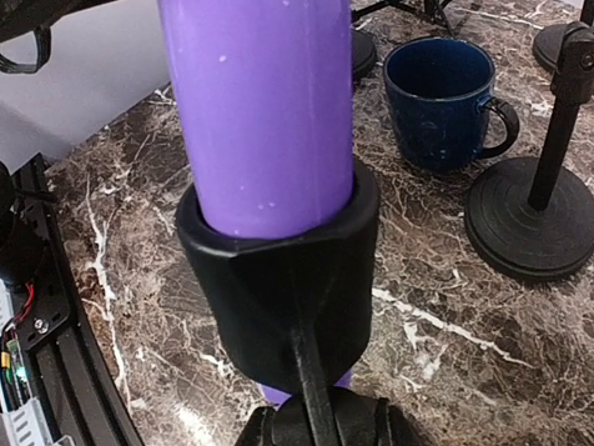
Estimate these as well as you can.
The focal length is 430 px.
- How long would a straight line from the blue mug located at column 439, row 101 to the empty stand located at column 535, row 208 be? Roughly is fine.
- 11 centimeters
- Say which is more distant from the camera: the spot at pixel column 525, row 139 or the spot at pixel column 73, row 83.
- the spot at pixel column 73, row 83
- What is the Euclidean distance between the spot at pixel column 517, row 189 and the spot at pixel column 345, row 352? Roughly is fine.
- 26 centimeters
- Figure out whether the spot at pixel column 333, row 429 or the empty stand located at column 535, row 208 is nearer the camera.
- the spot at pixel column 333, row 429
